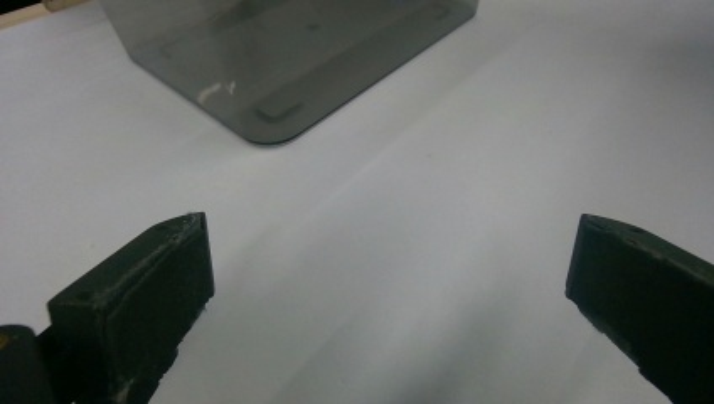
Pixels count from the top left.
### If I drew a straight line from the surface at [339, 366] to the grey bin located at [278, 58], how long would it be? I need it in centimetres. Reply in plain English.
A string stretched from the surface at [339, 366] to the grey bin located at [278, 58] would measure 14.6 centimeters.

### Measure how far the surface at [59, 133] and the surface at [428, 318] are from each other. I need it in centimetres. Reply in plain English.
From the surface at [59, 133] to the surface at [428, 318] it is 22.7 centimeters.

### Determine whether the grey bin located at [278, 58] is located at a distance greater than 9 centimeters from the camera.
yes

